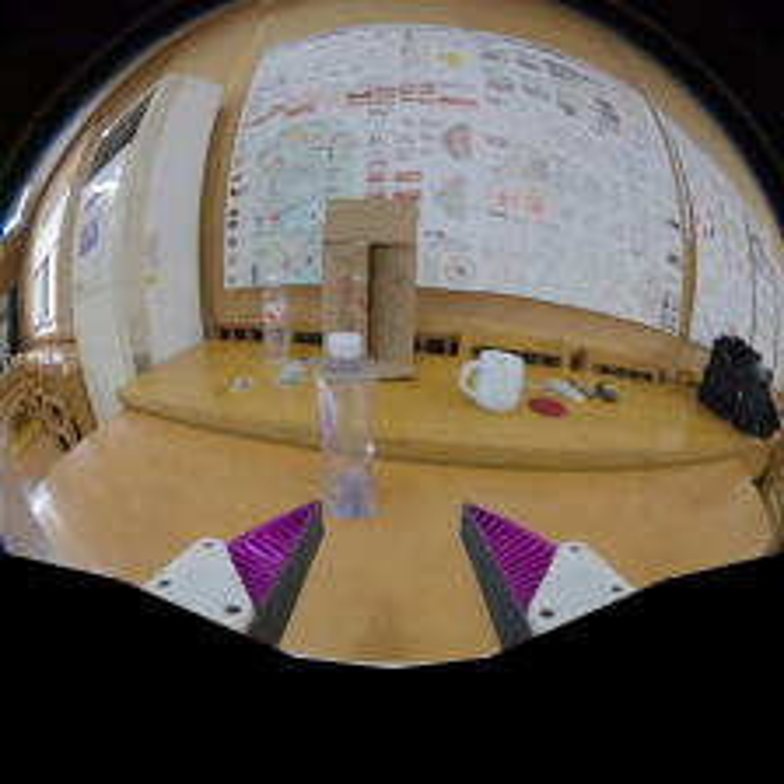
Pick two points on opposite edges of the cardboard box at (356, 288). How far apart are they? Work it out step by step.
Physical span ≈ 21.5 cm
Edge pixels: (323, 288), (414, 288)
Span in pixels = 414 - 323 = 91 px
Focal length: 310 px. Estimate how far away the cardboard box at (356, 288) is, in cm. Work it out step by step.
Distance = focal length · physical span / span in pixels = 310 · 21.5 / 91 = 73.2 cm
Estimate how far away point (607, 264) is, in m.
0.717
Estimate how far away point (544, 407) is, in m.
0.581
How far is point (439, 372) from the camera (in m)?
0.751
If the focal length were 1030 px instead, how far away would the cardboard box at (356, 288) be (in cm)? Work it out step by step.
Distance = focal length · physical span / span in pixels = 1030 · 21.5 / 91 = 243.4 cm
